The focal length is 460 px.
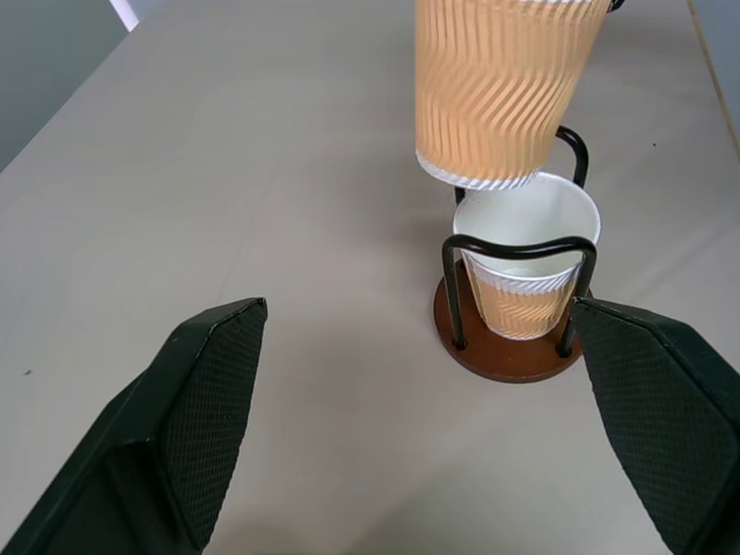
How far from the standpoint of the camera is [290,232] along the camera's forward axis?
389 mm

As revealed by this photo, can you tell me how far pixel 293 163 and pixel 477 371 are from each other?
0.877 ft

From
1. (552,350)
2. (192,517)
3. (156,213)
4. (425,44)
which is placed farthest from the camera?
(156,213)

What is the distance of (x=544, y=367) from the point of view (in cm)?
27.3

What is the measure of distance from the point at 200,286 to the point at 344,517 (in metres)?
0.216

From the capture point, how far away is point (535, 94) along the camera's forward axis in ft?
0.532

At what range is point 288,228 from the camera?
1.287ft

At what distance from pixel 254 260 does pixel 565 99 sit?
0.277 m

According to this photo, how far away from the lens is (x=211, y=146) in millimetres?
485

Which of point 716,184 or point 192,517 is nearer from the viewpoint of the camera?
point 192,517

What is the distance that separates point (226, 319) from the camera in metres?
0.083

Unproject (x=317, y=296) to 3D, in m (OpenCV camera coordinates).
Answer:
(-0.039, 0.014, 0.346)

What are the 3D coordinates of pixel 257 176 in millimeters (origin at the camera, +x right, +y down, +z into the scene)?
(-108, -97, 440)

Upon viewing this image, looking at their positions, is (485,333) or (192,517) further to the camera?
(485,333)

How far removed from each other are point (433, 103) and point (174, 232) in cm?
32.1

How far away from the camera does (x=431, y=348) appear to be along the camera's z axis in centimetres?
30.4

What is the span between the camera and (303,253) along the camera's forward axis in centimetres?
37.3

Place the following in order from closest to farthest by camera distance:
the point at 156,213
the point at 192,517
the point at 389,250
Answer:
the point at 192,517
the point at 389,250
the point at 156,213

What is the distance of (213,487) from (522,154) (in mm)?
161

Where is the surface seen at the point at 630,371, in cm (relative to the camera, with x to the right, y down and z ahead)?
(4.7, 1.7, 8.2)

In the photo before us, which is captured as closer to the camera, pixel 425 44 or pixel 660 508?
pixel 660 508

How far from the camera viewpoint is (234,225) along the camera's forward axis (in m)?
0.411

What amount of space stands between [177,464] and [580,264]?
194 mm
